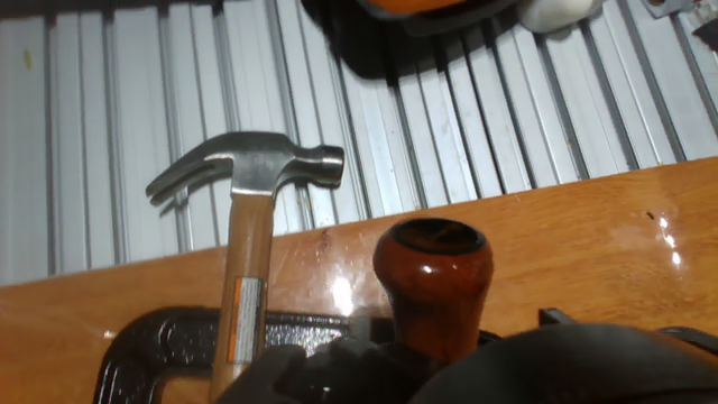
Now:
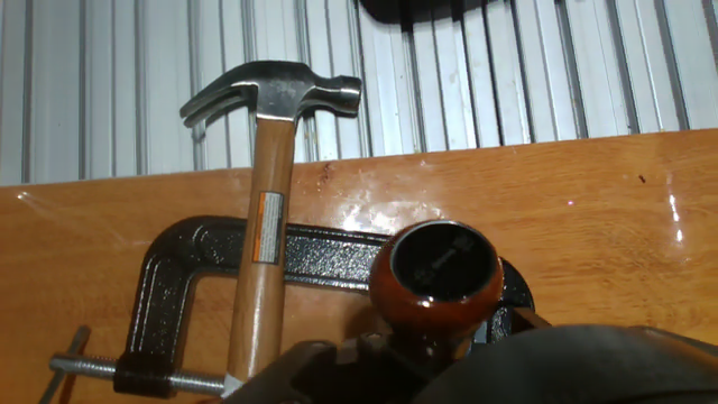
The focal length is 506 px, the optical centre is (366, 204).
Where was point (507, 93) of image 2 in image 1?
[502, 140]
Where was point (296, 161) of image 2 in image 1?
[286, 233]
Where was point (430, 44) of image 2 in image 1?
[417, 97]
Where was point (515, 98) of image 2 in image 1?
[511, 144]
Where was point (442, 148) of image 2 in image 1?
[443, 202]
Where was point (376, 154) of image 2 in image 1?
[375, 215]
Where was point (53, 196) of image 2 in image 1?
[19, 298]
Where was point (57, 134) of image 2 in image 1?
[21, 227]
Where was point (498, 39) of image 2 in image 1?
[486, 87]
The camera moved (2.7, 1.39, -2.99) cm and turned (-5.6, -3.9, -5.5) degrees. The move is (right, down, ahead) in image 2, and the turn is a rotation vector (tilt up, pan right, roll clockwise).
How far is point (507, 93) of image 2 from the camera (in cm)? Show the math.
Same point in image 1: (502, 140)
Lens distortion: small
Corrected for the turn = (502, 140) rotated by (5.6, 3.9, 5.5) degrees = (550, 103)
Parallax in x = 550 - 507 = 43 px
Pixels from centre = 550 - 366 = 184 px
Depth = (focal length · move right - pixels from centre · move ahead) / parallax = (506 · 2.7 - 184 · (-2.99)) / 43 = (1366.2 - (-550.16)) / 43 = 1916.36 / 43 = 44.6 cm
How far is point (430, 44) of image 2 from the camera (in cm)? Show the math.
Same point in image 1: (417, 97)
Lens distortion: small
Corrected for the turn = (417, 97) rotated by (5.6, 3.9, 5.5) degrees = (467, 50)
Parallax in x = 467 - 430 = 37 px
Pixels from centre = 467 - 366 = 101 px
Depth = (focal length · move right - pixels from centre · move ahead) / parallax = (506 · 2.7 - 101 · (-2.99)) / 37 = (1366.2 - (-301.99)) / 37 = 1668.19 / 37 = 45.1 cm
